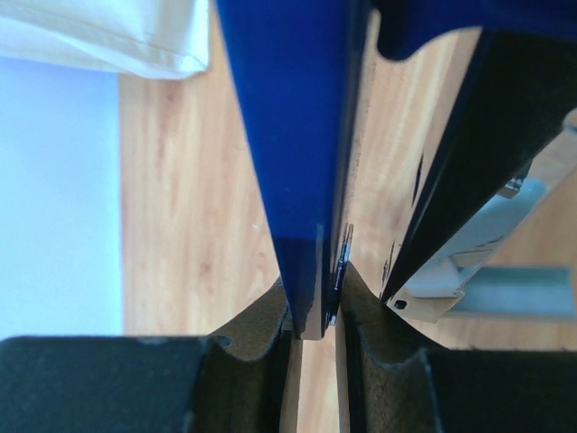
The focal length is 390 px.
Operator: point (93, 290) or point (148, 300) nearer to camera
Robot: point (148, 300)
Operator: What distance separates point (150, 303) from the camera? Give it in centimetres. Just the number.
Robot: 49.5
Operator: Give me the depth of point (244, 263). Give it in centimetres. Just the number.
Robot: 30.0
